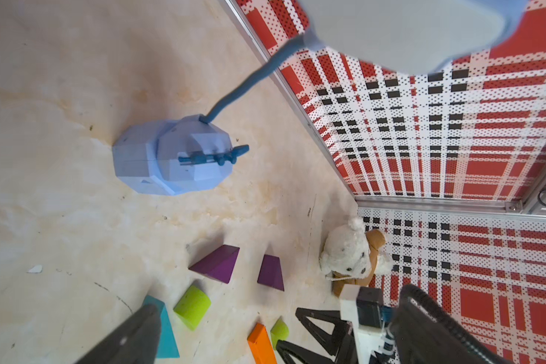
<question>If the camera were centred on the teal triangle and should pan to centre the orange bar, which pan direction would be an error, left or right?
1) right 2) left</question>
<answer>2</answer>
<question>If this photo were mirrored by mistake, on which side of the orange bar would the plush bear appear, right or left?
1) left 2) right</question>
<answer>1</answer>
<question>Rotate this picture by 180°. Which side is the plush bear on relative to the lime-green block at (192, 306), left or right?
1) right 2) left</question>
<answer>2</answer>
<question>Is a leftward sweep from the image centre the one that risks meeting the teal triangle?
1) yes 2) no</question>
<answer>1</answer>
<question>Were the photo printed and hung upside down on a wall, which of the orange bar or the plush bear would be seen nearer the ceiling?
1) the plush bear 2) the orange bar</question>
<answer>2</answer>
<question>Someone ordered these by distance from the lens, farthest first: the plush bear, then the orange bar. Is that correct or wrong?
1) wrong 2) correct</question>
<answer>2</answer>
